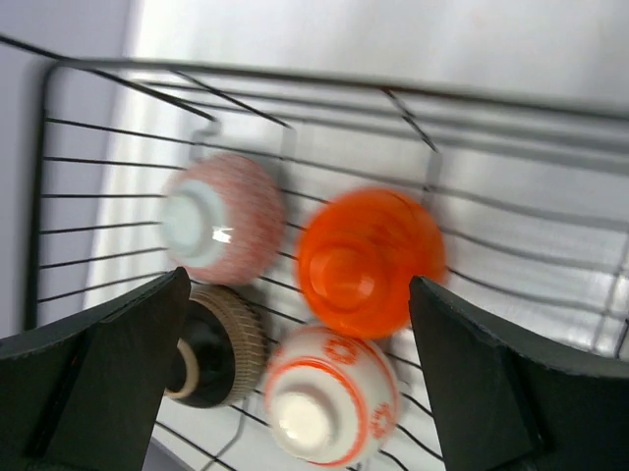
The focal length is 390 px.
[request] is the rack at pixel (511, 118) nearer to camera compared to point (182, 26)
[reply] yes
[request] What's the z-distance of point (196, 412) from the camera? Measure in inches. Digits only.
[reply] 16.5
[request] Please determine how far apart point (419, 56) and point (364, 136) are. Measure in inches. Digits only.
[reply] 2.8
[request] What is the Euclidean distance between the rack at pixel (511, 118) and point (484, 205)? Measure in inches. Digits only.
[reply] 2.4
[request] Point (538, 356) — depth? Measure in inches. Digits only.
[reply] 2.9
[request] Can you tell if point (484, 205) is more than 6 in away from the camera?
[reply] yes
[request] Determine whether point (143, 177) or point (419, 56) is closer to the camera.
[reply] point (419, 56)
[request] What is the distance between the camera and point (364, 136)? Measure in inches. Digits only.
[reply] 12.1
